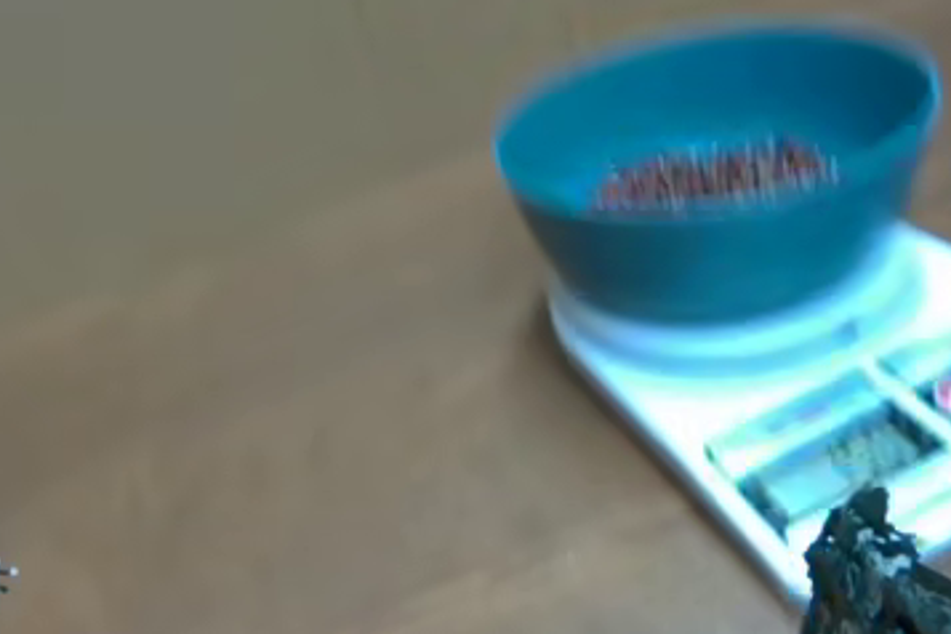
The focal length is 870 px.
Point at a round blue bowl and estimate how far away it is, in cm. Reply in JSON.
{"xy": [827, 86], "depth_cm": 38.0}
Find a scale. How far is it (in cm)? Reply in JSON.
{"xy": [941, 384], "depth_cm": 29.6}
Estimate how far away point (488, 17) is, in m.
0.612
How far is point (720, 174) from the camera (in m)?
0.396
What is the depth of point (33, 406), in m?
0.494
